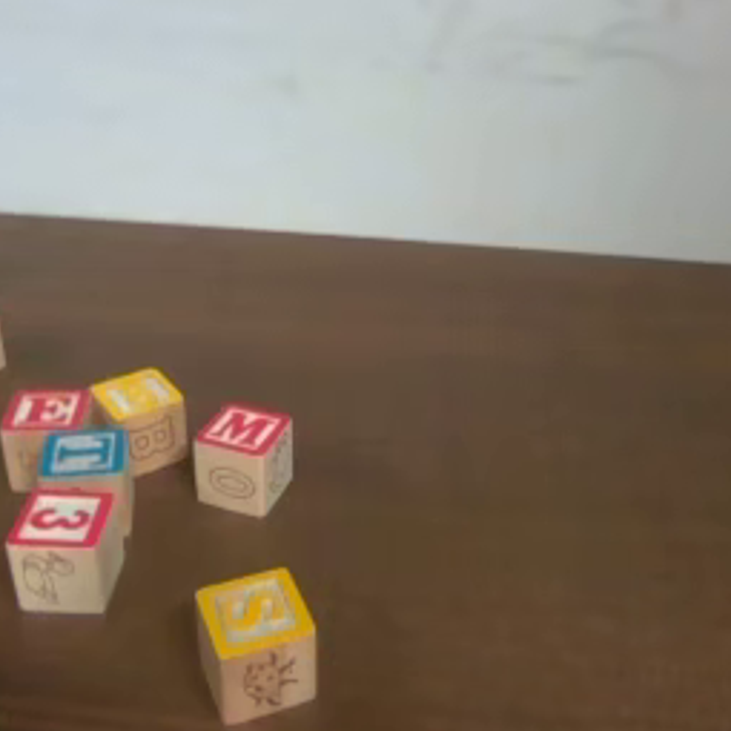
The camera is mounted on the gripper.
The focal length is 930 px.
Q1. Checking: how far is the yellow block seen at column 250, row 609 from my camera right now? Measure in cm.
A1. 29.0 centimetres.

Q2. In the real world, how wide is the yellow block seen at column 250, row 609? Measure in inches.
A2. 1.2 inches.

